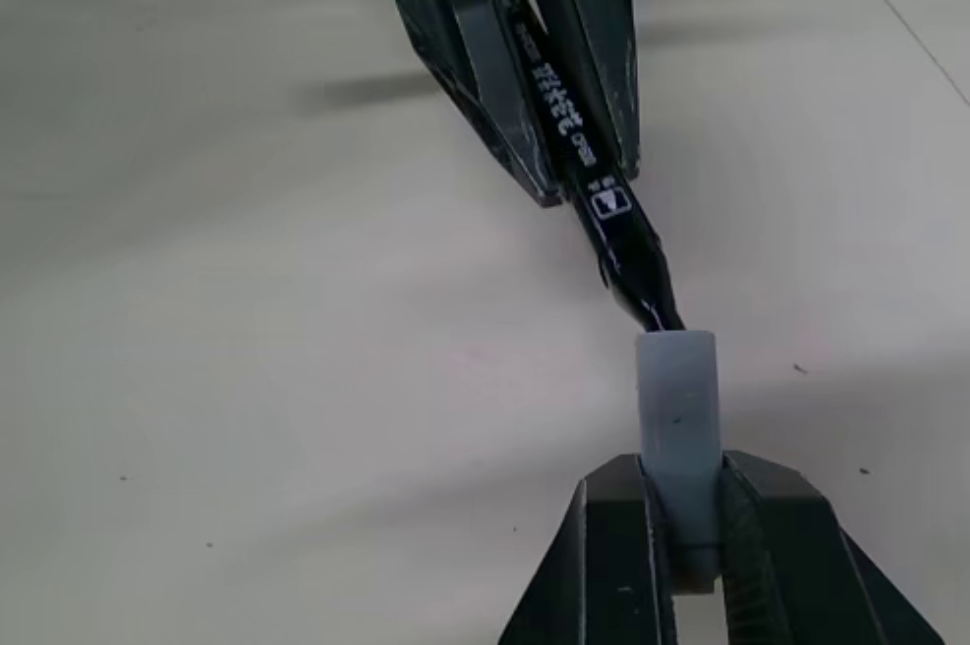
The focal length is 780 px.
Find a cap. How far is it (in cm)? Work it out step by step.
Pixel: (673, 419)
Endpoints: (677, 331), (686, 592)
Apparent size = sqrt((686 - 677)**2 + (592 - 331)**2) = 261 px
Physical size ~ 3.3 cm
Distance = focal length * physical size / apparent size = 780 * 3.3 / 261 = 9.9 cm
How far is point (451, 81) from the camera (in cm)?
13.4
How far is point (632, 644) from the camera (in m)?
0.06
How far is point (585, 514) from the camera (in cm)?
8.0
